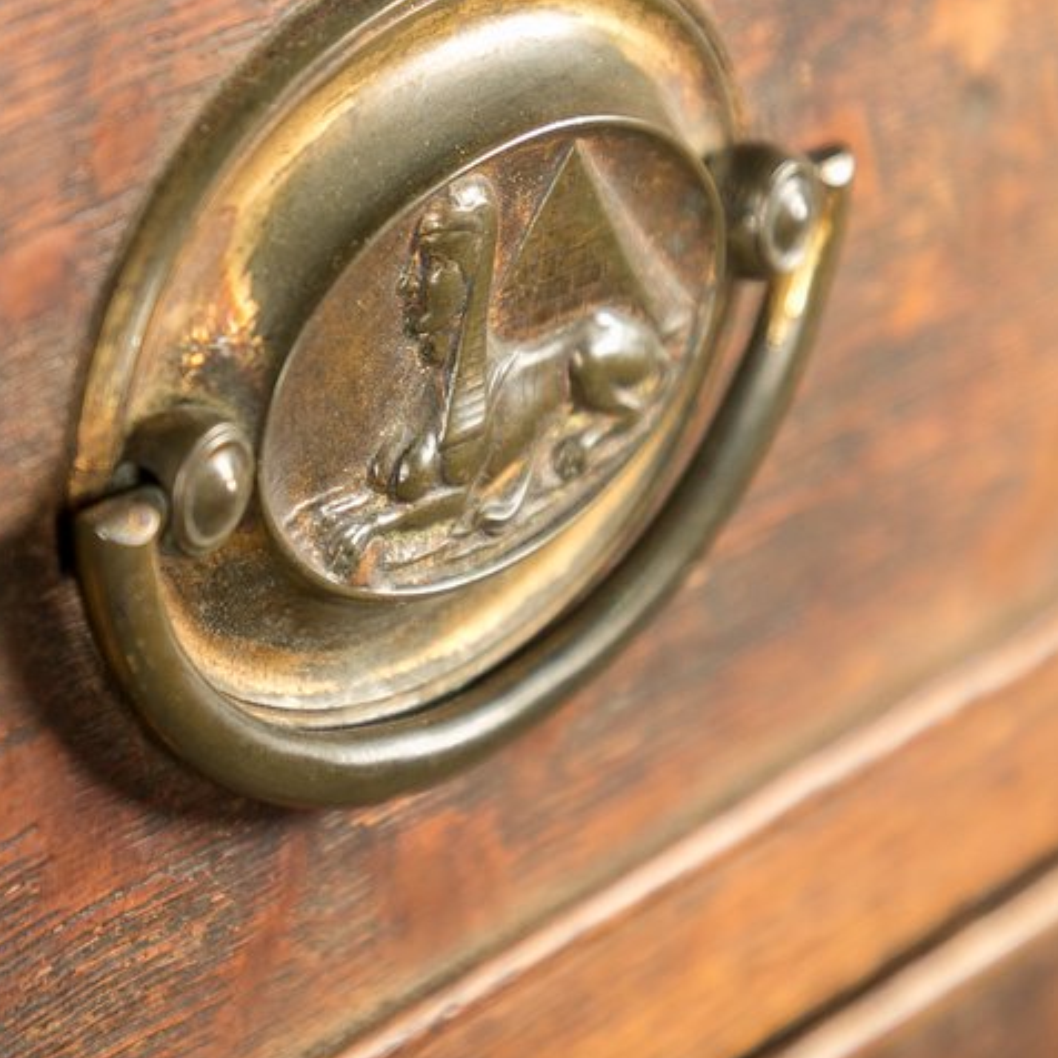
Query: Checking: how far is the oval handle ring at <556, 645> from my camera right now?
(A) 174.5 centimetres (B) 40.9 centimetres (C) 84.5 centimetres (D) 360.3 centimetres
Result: (B)
